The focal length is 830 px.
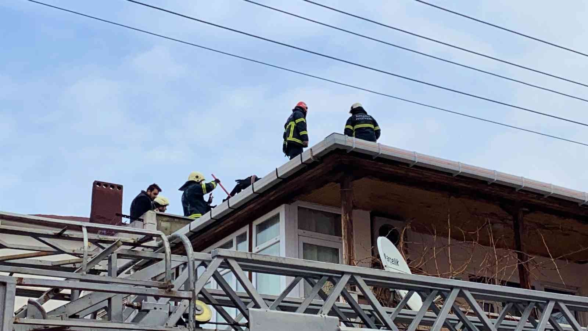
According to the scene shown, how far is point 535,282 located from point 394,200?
387cm

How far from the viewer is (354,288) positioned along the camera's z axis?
35.0ft

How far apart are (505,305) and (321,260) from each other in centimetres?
360

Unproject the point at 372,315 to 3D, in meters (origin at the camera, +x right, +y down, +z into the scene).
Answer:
(0.81, 1.56, 8.57)

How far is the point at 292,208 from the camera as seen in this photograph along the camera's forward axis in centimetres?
1144

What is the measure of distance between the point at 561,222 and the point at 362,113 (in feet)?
11.4

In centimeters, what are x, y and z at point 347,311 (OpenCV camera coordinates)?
(53, 145, 820)

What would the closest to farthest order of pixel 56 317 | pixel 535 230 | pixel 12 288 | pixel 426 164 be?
pixel 12 288
pixel 56 317
pixel 426 164
pixel 535 230

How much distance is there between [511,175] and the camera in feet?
35.7

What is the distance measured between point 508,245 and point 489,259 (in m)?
0.75

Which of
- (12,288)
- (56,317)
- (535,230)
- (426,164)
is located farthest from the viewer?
(535,230)

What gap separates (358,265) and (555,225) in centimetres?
375

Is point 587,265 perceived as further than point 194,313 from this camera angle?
Yes

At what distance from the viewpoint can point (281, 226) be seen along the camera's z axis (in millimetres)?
11414

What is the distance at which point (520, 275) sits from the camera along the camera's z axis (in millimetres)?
11695

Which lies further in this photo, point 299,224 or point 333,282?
point 299,224

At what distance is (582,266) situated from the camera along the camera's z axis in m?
14.7

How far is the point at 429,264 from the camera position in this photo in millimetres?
12562

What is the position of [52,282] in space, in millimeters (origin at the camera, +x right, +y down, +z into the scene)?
(-1615, 783, 5527)

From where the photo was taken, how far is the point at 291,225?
11.4 meters

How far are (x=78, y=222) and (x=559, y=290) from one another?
33.1ft

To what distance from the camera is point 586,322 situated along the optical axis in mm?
14773

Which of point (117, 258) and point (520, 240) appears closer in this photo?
point (117, 258)
